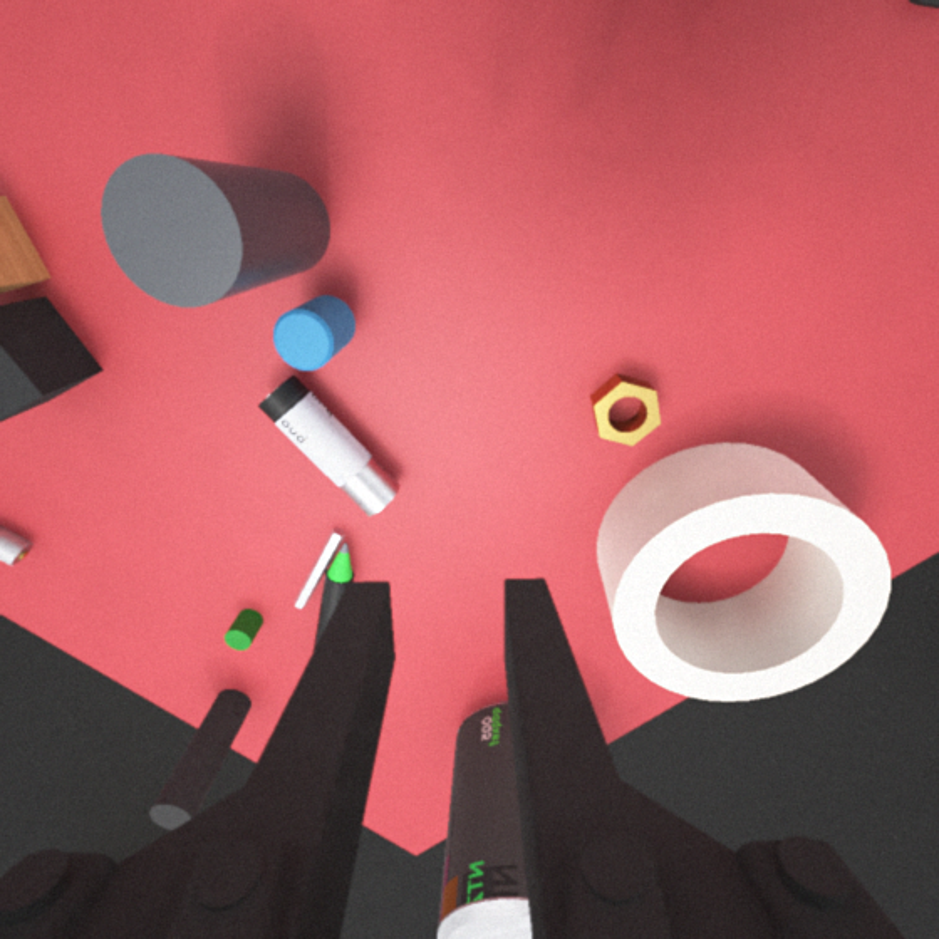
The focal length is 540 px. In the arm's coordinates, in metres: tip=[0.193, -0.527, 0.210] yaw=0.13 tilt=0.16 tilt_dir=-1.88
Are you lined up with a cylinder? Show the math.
Cylinder: pixel (314, 332)
Spot straight below the gripper: (483, 363)
Offset right in the picture ~ -0.061 m
Offset up in the picture ~ 0.021 m
Picture right, in the arm's axes = (cos(yaw), sin(yaw)) = (cos(0.13), sin(0.13)) = (0.992, 0.130)
Picture up, in the arm's axes = (-sin(yaw), cos(yaw)) = (-0.130, 0.992)
Move = offset right * picture right + offset up * picture up = -0.061 * (0.992, 0.130) + 0.021 * (-0.130, 0.992) = (-0.063, 0.013) m
Target = tip + move = (0.193, -0.527) + (-0.063, 0.013) = (0.130, -0.514) m
Distance to move = sqrt((-0.063)**2 + 0.013**2) = 0.064 m
Lined up (within 0.02 m)? 0.064 >= 0.02, so no
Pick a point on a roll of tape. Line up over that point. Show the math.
Roll of tape: pixel (762, 619)
Spot straight below the gripper: (483, 363)
Offset right in the picture ~ 0.135 m
Offset up in the picture ~ -0.122 m
Picture right, in the arm's axes = (cos(yaw), sin(yaw)) = (cos(0.13), sin(0.13)) = (0.992, 0.130)
Picture up, in the arm's axes = (-sin(yaw), cos(yaw)) = (-0.130, 0.992)
Move = offset right * picture right + offset up * picture up = 0.135 * (0.992, 0.130) + (-0.122) * (-0.130, 0.992) = (0.150, -0.103) m
Target = tip + move = (0.193, -0.527) + (0.150, -0.103) = (0.343, -0.630) m
Distance to move = sqrt(0.150**2 + (-0.103)**2) = 0.182 m
Lined up before the move (within 0.02 m)? 0.182 >= 0.02, so no
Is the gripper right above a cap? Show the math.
Cap: pixel (243, 629)
Spot straight below the gripper: (483, 363)
Offset right in the picture ~ -0.132 m
Offset up in the picture ~ -0.143 m
Picture right, in the arm's axes = (cos(yaw), sin(yaw)) = (cos(0.13), sin(0.13)) = (0.992, 0.130)
Picture up, in the arm's axes = (-sin(yaw), cos(yaw)) = (-0.130, 0.992)
Move = offset right * picture right + offset up * picture up = -0.132 * (0.992, 0.130) + (-0.143) * (-0.130, 0.992) = (-0.112, -0.159) m
Target = tip + move = (0.193, -0.527) + (-0.112, -0.159) = (0.081, -0.686) m
Distance to move = sqrt((-0.112)**2 + (-0.159)**2) = 0.194 m
Lined up (within 0.02 m)? 0.194 >= 0.02, so no
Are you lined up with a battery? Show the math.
Battery: pixel (329, 445)
Spot straight below the gripper: (483, 363)
Offset right in the picture ~ -0.068 m
Offset up in the picture ~ -0.031 m
Picture right, in the arm's axes = (cos(yaw), sin(yaw)) = (cos(0.13), sin(0.13)) = (0.992, 0.130)
Picture up, in the arm's axes = (-sin(yaw), cos(yaw)) = (-0.130, 0.992)
Move = offset right * picture right + offset up * picture up = -0.068 * (0.992, 0.130) + (-0.031) * (-0.130, 0.992) = (-0.063, -0.040) m
Target = tip + move = (0.193, -0.527) + (-0.063, -0.040) = (0.130, -0.567) m
Distance to move = sqrt((-0.063)**2 + (-0.040)**2) = 0.075 m
Lined up (within 0.02 m)? 0.075 >= 0.02, so no
